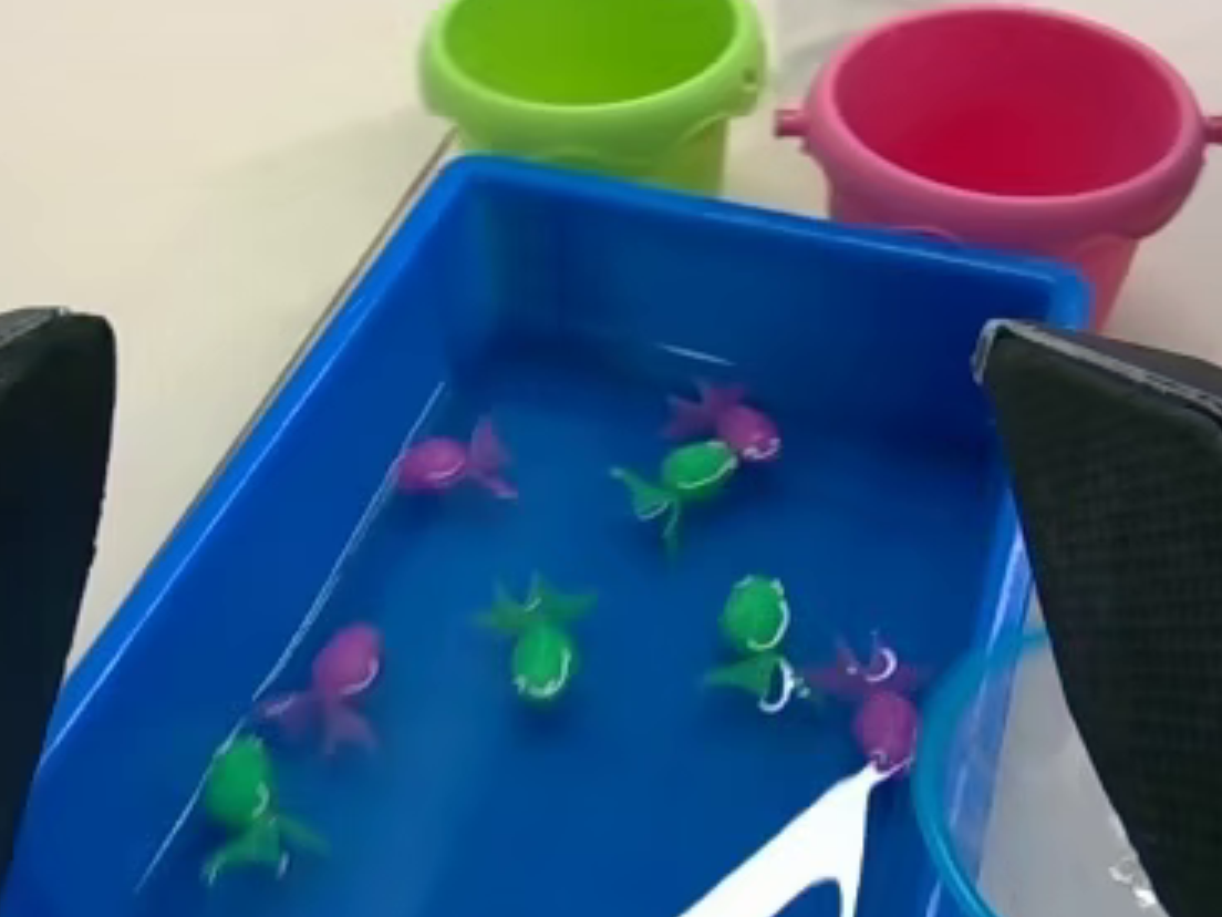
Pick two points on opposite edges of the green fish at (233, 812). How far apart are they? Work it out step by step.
Physical span ≈ 2.9 cm
Edge pixels: (209, 773), (269, 869)
Span in pixels = √((269 − 209)² + (869 − 773)²) = 113 px
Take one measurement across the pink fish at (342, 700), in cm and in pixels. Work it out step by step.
Physical span ≈ 2.4 cm
Edge pixels: (312, 669), (374, 734)
Span in pixels = √((374 − 312)² + (734 − 669)²) = 90 px
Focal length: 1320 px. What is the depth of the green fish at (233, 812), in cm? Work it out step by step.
Distance from the camera = focal length × physical span ÷ span in pixels = 1320 × 2.9 ÷ 113 = 33.9 cm
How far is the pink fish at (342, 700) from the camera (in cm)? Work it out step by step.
Distance from the camera = focal length × physical span ÷ span in pixels = 1320 × 2.4 ÷ 90 = 35.2 cm
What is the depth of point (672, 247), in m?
0.406
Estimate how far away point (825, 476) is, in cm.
39.9
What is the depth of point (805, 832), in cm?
32.0
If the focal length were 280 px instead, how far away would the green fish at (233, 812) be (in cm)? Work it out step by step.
Distance from the camera = focal length × physical span ÷ span in pixels = 280 × 2.9 ÷ 113 = 7.2 cm
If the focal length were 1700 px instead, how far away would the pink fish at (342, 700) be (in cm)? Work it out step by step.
Distance from the camera = focal length × physical span ÷ span in pixels = 1700 × 2.4 ÷ 90 = 45.3 cm
